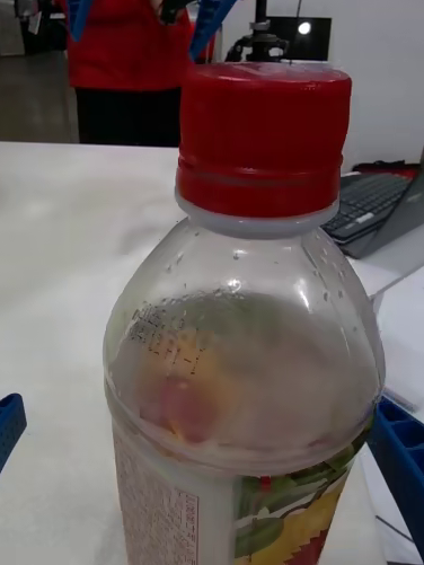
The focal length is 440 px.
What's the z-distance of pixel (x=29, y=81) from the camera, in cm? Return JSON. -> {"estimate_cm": 480.1}
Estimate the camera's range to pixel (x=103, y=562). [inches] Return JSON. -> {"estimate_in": 7.9}
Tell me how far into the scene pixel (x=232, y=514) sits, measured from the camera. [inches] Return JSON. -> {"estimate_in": 3.7}
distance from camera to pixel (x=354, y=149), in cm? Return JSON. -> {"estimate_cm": 254.0}
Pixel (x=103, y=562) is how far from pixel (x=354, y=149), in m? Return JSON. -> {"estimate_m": 2.646}
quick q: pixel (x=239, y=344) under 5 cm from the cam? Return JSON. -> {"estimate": false}
